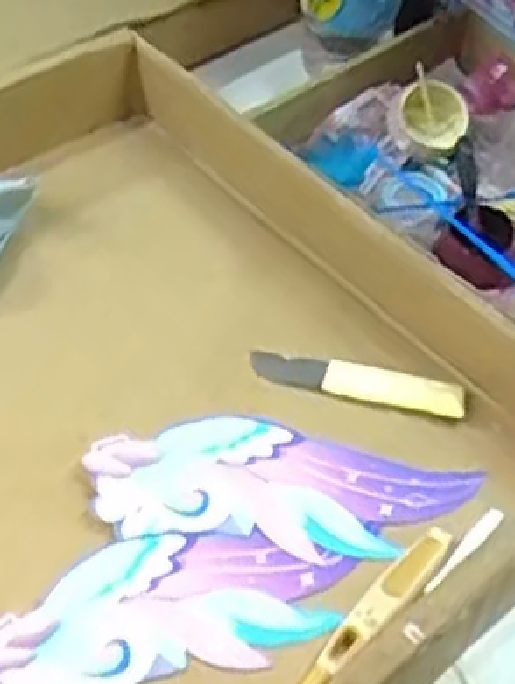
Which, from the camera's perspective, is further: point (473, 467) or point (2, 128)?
point (2, 128)

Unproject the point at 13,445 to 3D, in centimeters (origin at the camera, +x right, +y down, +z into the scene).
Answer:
(-11.1, 4.7, 48.7)

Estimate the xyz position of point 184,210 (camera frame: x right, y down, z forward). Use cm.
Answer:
(-4.1, -7.4, 59.0)

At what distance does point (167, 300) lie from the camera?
554mm

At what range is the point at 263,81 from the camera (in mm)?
669

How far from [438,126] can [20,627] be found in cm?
37.8

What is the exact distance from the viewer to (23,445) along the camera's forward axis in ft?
1.599

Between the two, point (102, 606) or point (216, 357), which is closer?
point (102, 606)

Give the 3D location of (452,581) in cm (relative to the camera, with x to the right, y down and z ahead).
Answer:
(7.2, 8.8, 39.5)

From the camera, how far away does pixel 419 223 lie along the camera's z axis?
0.580 metres

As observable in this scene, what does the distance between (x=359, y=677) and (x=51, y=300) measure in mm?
262

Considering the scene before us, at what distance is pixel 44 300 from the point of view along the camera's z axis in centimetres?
54.4

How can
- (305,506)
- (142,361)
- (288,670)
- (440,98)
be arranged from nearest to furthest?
(288,670) < (305,506) < (142,361) < (440,98)

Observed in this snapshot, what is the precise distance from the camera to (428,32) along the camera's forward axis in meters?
0.625

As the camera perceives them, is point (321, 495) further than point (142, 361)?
No

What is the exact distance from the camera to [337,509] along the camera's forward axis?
469mm

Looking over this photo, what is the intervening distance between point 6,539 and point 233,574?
9.8 centimetres

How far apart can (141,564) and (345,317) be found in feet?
0.580

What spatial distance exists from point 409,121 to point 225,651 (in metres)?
0.335

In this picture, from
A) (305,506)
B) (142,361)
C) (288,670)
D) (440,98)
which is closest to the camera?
(288,670)

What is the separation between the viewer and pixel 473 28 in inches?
26.02

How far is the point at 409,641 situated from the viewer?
15.01 inches
